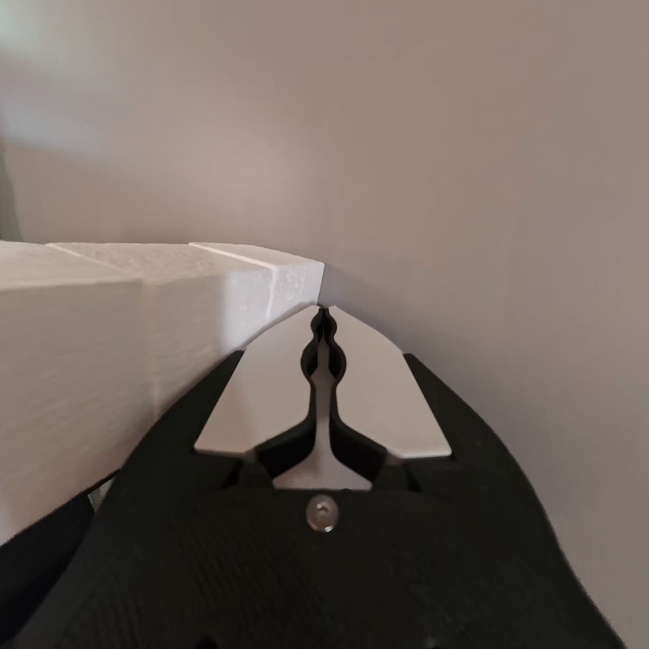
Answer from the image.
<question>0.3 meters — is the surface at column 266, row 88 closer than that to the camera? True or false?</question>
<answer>true</answer>
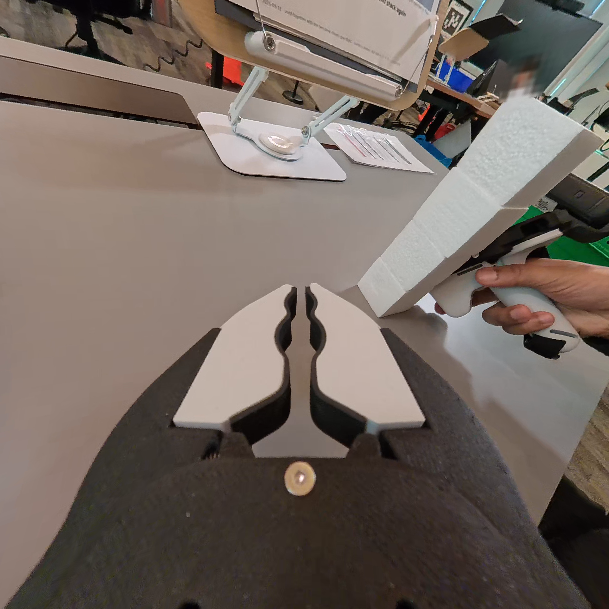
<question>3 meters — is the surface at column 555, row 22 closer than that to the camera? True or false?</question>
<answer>false</answer>
